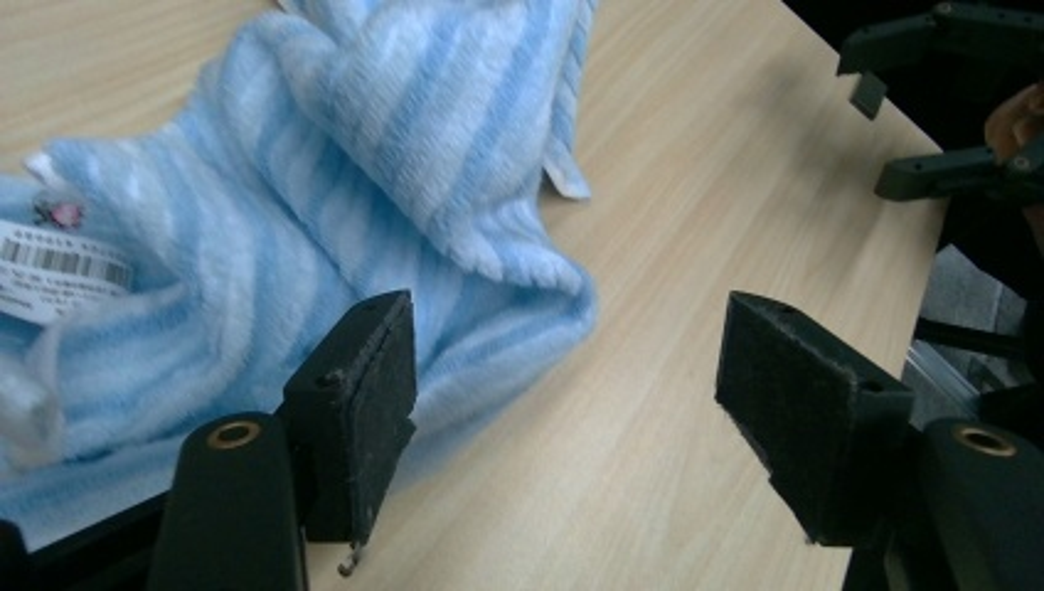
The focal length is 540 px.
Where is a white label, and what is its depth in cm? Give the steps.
Position in the image: (55, 262)
Edge pixels: (50, 323), (69, 234)
Apparent size = √((69 - 50)² + (323 - 234)²) = 91 px
True size ≈ 2.3 cm
Distance = focal length × true size / apparent size = 540 × 2.3 / 91 = 13.6 cm
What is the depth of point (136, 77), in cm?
18.2
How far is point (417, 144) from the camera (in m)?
0.13
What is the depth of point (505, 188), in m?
0.14
